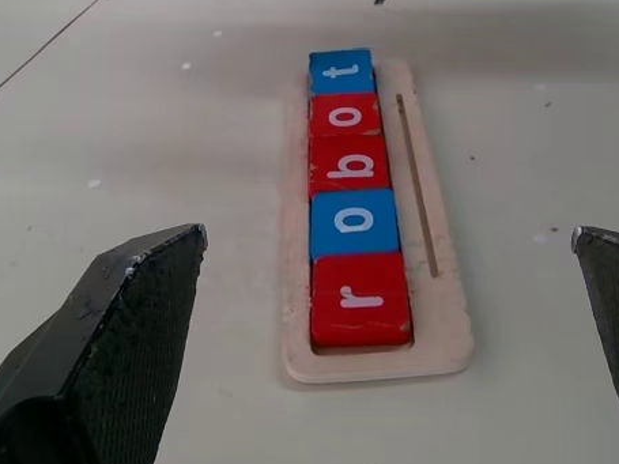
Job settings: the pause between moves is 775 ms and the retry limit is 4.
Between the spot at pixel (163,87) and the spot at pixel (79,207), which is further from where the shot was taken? spot at pixel (163,87)
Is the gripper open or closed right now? It is open.
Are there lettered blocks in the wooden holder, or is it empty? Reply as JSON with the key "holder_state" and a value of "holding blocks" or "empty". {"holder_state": "holding blocks"}
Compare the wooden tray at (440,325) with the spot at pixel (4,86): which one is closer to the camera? wooden tray at (440,325)
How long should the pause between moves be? 775 ms
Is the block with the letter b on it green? No, it's red.
